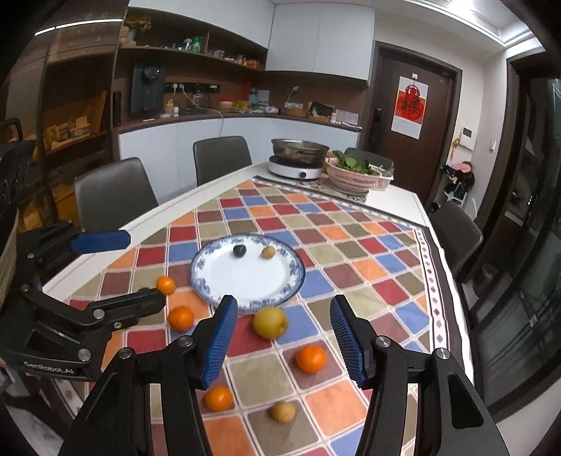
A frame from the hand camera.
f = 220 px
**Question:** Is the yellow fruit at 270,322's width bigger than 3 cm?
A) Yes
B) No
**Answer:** A)

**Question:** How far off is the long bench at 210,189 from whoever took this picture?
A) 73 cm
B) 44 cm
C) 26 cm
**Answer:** A)

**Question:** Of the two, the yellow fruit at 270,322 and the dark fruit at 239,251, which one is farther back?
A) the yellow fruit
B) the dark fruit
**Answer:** B)

